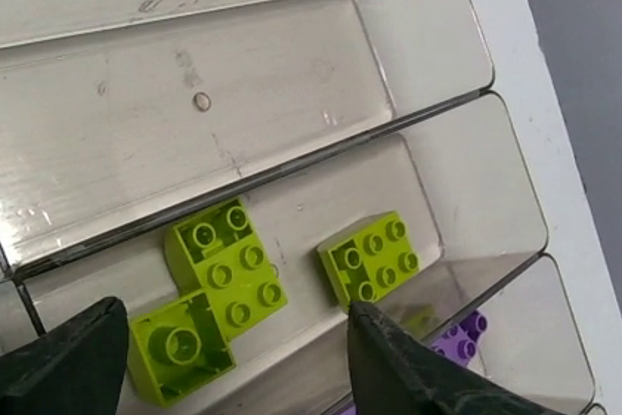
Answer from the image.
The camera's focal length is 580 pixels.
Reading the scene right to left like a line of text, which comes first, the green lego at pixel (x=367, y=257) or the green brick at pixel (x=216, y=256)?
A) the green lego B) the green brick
A
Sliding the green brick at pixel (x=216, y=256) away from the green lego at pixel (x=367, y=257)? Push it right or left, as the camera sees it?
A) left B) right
A
